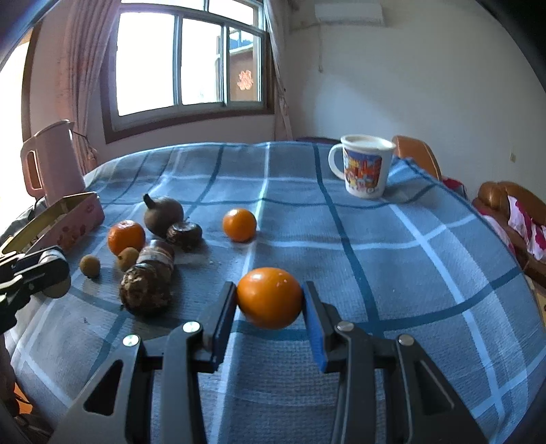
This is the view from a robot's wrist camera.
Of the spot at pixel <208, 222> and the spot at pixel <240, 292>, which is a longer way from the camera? The spot at pixel <208, 222>.
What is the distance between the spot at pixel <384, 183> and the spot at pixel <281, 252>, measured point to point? About 24 cm.
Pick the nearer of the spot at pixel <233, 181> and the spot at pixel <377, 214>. The spot at pixel <377, 214>.
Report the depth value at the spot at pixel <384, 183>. About 32 cm.
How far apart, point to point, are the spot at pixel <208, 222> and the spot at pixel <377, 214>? About 24 cm.
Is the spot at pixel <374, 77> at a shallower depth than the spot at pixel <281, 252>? No.
